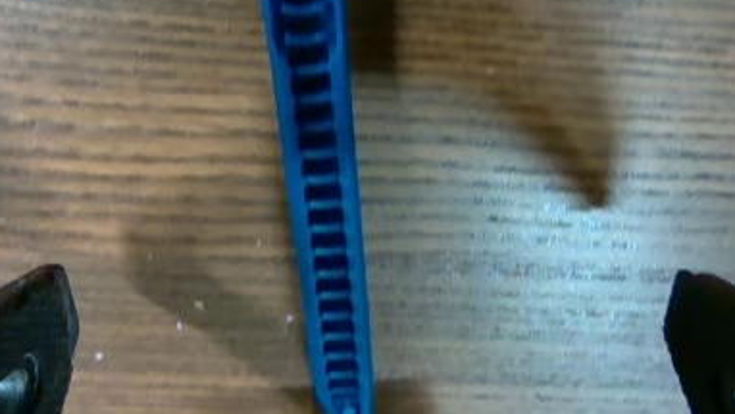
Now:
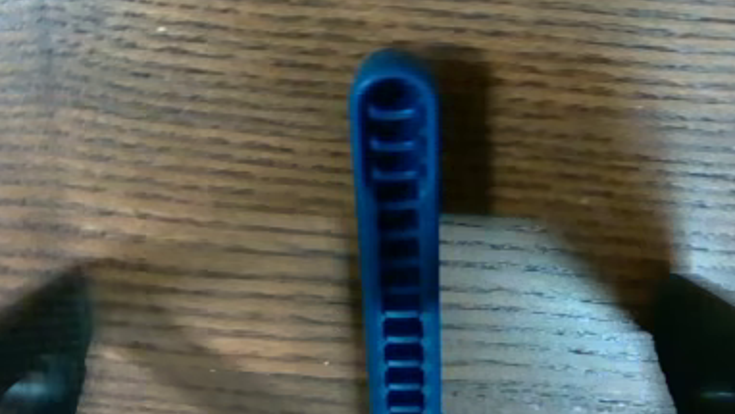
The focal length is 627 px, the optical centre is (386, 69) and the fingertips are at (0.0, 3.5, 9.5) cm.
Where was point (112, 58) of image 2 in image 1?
out of view
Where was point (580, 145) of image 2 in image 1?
[483, 15]
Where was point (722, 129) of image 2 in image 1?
out of view
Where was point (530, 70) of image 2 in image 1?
out of view
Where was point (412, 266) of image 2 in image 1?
[328, 130]
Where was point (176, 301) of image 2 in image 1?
[109, 187]
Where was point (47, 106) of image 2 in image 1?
out of view
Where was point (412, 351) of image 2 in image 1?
[334, 212]
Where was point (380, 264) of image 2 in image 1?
[297, 129]
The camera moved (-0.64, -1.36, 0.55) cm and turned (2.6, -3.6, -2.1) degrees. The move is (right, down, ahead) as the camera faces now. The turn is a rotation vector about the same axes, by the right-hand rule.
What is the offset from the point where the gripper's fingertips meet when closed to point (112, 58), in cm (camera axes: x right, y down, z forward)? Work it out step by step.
In image 1: out of view, so can't triangulate
Depth ≈ 8.3 cm
Right of the camera = (x - centre x) × depth / focal length = (112 - 386) × 8.3 / 627 = -3.6 cm
Down from the camera = (y - centre y) × depth / focal length = (58 - 69) × 8.3 / 627 = -0.1 cm
From the fingertips = (right, down, depth) - fingertips = (-3.6, -0.1, 8.3) - (0.0, 3.5, 9.5) = (-3.6, -3.6, -1.2) cm
Between the fingers? no
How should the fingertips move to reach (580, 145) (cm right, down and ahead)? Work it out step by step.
In image 1: (483, 15)
Lens distortion: small
Corrected for the turn = (483, 15) rotated by (-2.6, 3.6, 2.1) degrees = (525, 47)
Disparity in y = 47 - 145 = -98 px
Pixels from centre = 47 - 69 = -22 px
Depth = (focal length × move down - pixels from centre × move ahead) / disparity = (627 × (-1.36) - (-22) × 0.55) / (-98) = (-852.72 - (-12.1)) / (-98) = -840.62 / (-98) = 8.6 cm
Right of the camera = (x - centre x) × depth / focal length = (580 - 386) × 8.6 / 627 = 2.7 cm
Down from the camera = (y - centre y) × depth / focal length = (145 - 69) × 8.6 / 627 = 1.0 cm
From the fingertips = (right, down, depth) - fingertips = (2.7, 1.0, 8.6) - (0.0, 3.5, 9.5) = (2.7, -2.5, -0.9) cm
Between the fingers? no
